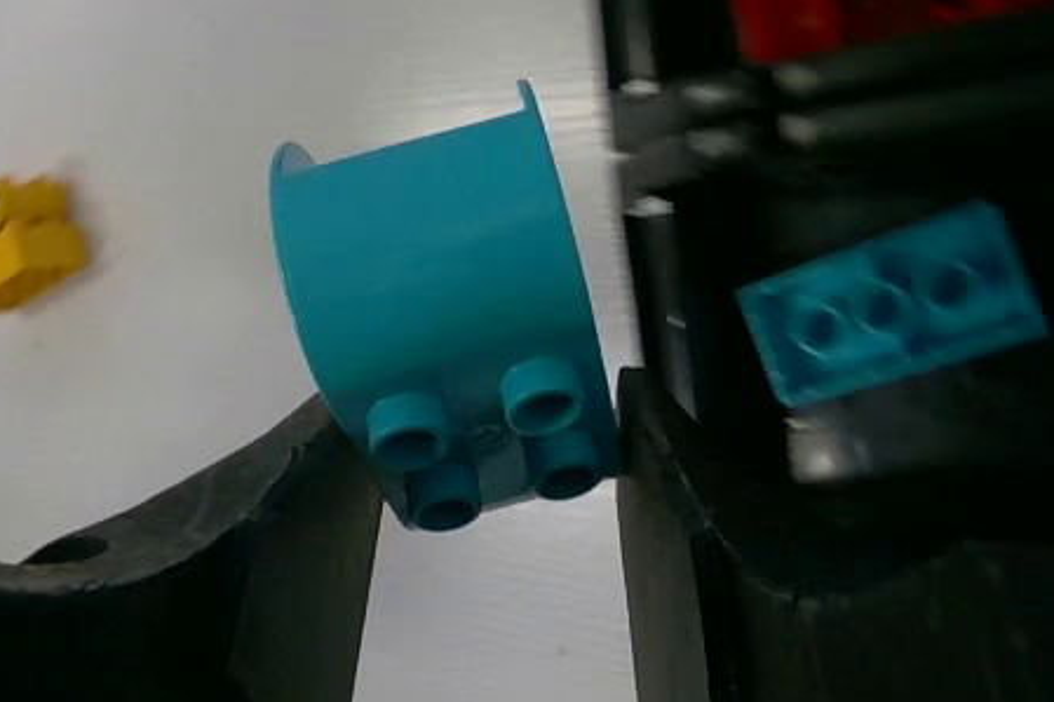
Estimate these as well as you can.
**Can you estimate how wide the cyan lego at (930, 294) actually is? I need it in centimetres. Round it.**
around 3cm

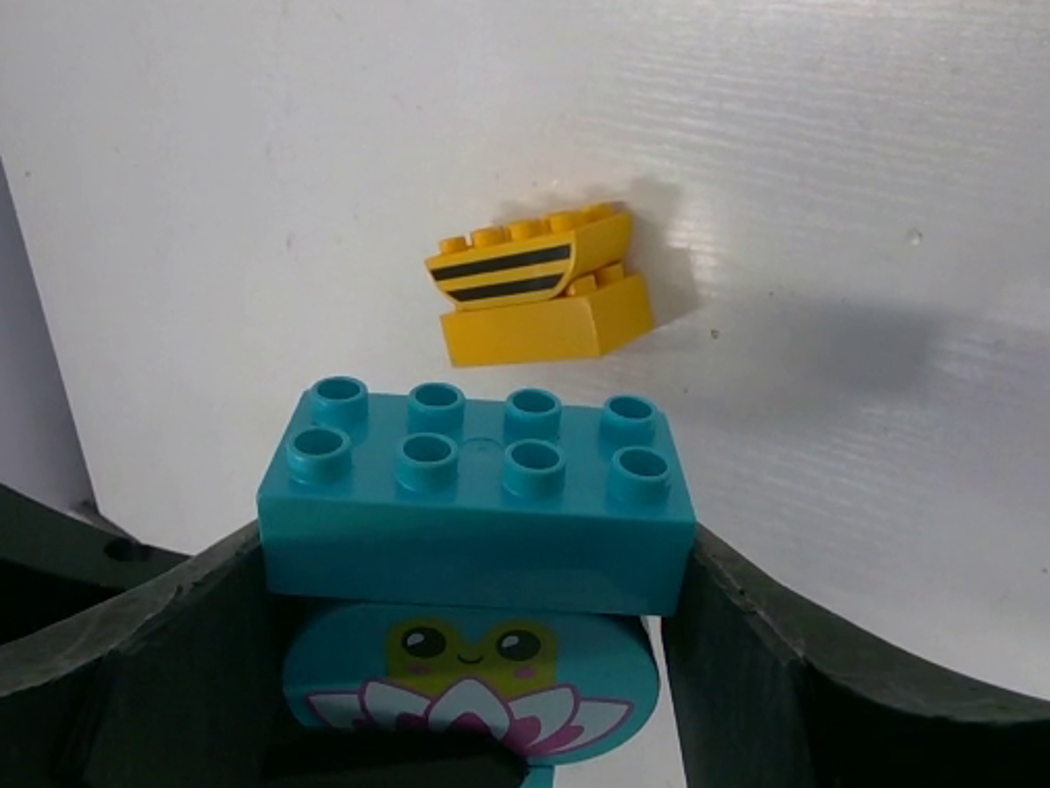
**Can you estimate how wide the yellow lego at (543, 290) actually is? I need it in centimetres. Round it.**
around 4cm

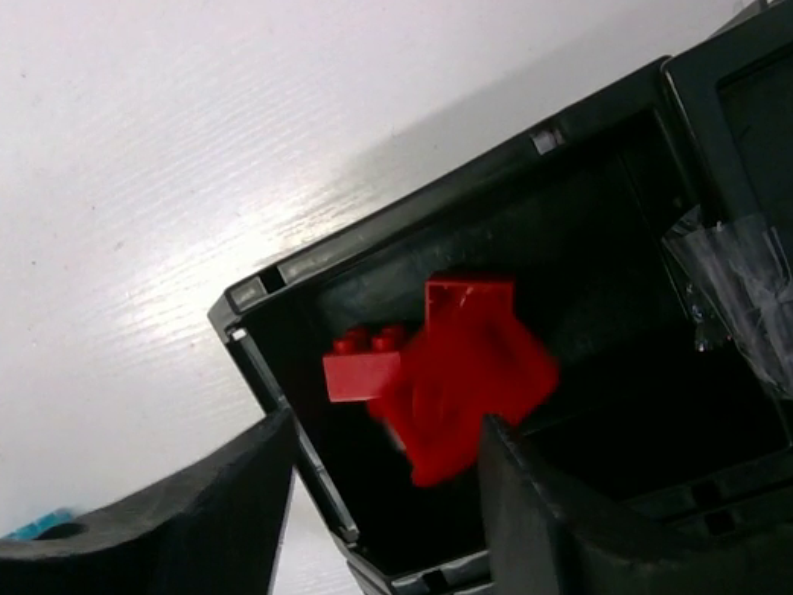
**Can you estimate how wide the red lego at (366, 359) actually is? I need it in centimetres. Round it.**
around 3cm

